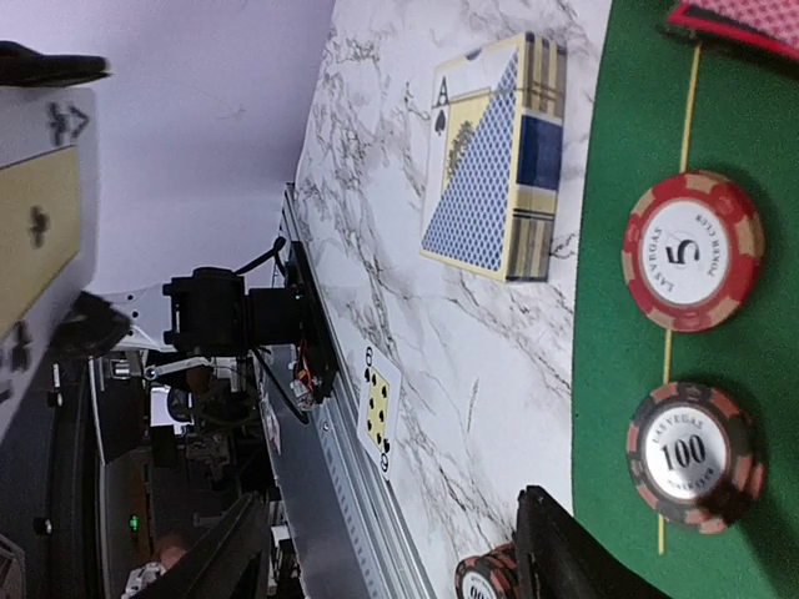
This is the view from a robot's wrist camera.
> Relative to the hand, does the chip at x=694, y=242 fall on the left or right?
right
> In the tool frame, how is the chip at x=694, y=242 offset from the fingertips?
Right 74 mm, up 61 mm, forward 22 mm.
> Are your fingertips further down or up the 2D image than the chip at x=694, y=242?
Down.
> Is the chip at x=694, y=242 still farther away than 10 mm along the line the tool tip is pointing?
Yes.
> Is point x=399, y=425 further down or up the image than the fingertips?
Up.
